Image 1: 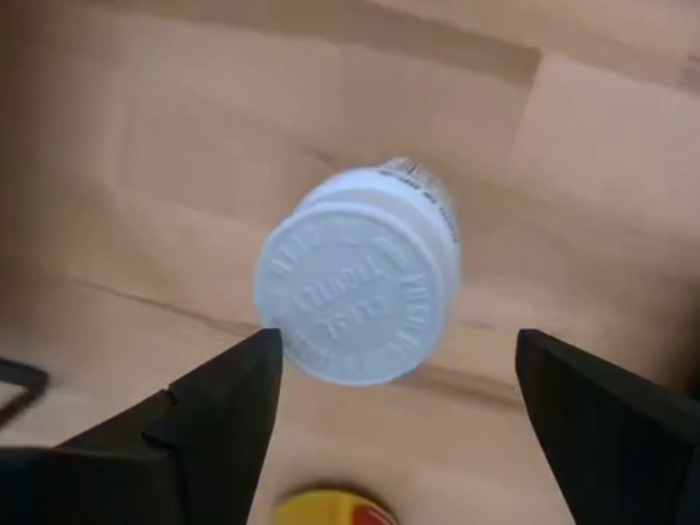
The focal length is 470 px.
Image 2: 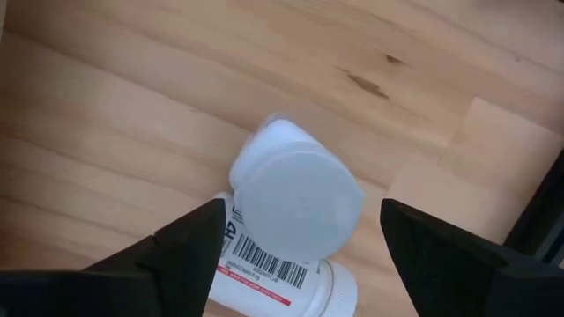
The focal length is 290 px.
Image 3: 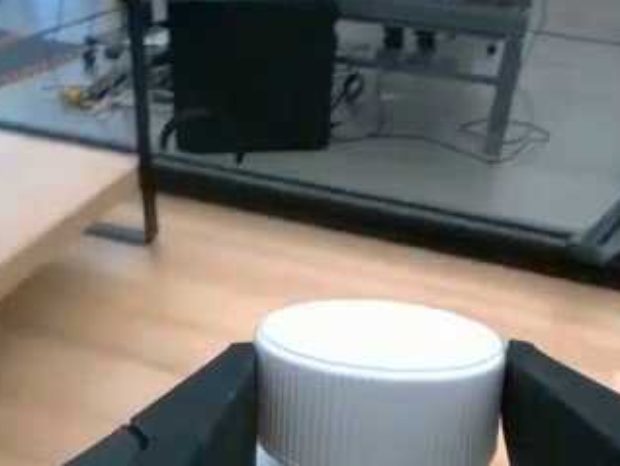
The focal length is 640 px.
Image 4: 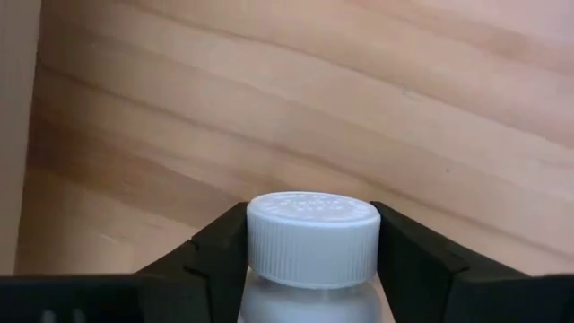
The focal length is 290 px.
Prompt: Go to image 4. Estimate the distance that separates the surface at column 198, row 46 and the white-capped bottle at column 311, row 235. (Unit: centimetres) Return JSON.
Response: {"estimate_cm": 8.9}

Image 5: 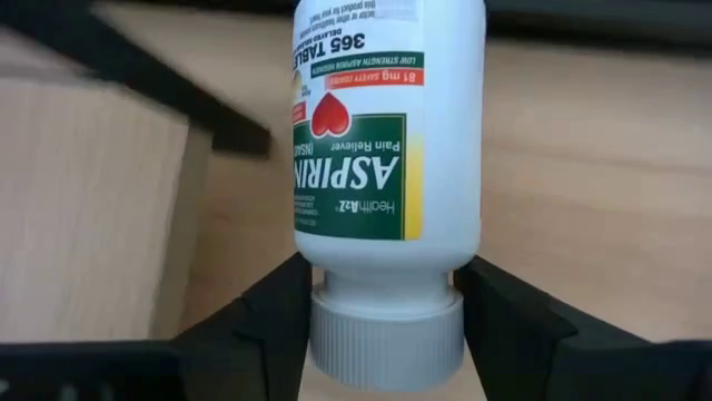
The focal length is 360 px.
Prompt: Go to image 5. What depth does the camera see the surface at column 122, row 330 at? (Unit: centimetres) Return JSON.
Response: {"estimate_cm": 9.8}

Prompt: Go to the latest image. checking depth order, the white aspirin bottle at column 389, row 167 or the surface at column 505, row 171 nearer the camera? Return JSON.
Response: {"estimate": "white aspirin bottle at column 389, row 167"}

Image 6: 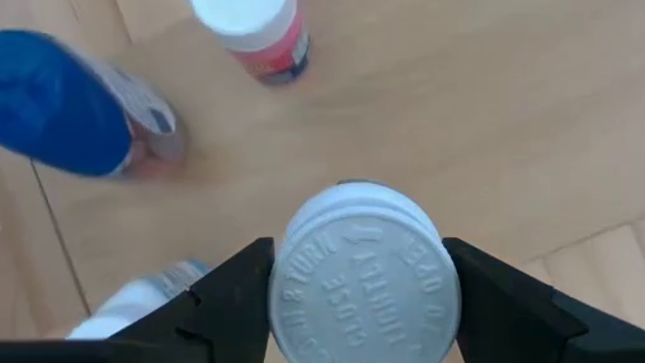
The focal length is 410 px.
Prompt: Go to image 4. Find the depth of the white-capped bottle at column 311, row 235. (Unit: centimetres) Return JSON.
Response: {"estimate_cm": 7.8}

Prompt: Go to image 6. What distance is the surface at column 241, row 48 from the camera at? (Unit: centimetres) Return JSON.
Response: {"estimate_cm": 16.5}

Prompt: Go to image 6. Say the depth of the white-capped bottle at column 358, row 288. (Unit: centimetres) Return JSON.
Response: {"estimate_cm": 9.1}

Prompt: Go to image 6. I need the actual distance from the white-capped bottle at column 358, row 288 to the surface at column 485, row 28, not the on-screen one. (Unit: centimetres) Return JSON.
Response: {"estimate_cm": 18.4}

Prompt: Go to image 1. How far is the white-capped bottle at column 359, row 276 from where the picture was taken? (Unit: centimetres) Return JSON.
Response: {"estimate_cm": 10.6}

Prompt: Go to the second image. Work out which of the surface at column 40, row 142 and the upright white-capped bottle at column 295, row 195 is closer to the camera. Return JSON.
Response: {"estimate": "upright white-capped bottle at column 295, row 195"}

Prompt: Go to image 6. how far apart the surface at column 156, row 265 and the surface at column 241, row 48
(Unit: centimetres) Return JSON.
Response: {"estimate_cm": 13.6}

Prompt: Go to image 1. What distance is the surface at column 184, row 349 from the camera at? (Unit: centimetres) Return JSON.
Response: {"estimate_cm": 21.9}

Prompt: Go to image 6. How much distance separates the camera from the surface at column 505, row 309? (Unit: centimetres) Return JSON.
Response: {"estimate_cm": 7.4}

